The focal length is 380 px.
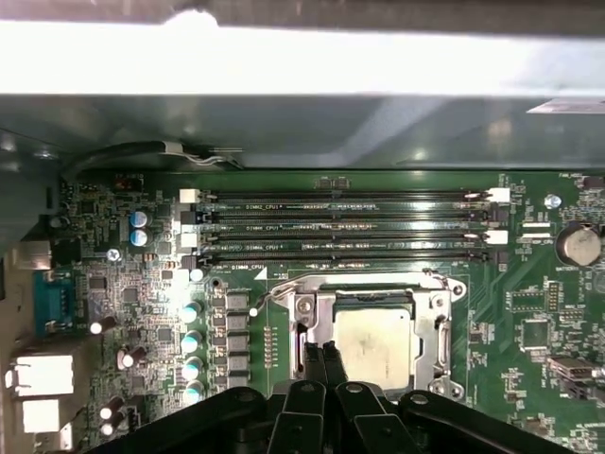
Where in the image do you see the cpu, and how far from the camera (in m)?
(373, 346), 0.192 m

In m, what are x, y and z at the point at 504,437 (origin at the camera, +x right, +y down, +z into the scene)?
(0.047, 0.047, 0.086)

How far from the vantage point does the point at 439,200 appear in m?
0.196

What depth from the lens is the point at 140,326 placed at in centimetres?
19.2

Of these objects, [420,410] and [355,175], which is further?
[355,175]

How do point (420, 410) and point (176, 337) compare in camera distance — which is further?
point (176, 337)

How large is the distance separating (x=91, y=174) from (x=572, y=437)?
298mm

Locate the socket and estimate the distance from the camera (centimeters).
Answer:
(443, 333), 19.6 centimeters

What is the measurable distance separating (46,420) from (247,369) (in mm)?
90

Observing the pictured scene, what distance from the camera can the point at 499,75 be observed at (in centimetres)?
4.3

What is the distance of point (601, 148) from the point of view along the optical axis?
0.148 metres

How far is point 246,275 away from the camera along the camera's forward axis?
0.194 meters

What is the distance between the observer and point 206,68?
0.041 meters

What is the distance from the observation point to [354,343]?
19.2cm

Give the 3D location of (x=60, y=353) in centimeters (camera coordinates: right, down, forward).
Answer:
(-10.6, 5.3, 16.4)

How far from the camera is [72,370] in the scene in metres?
0.163

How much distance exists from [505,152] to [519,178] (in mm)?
55

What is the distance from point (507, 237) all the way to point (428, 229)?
0.037 meters

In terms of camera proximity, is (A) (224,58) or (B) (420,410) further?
(B) (420,410)
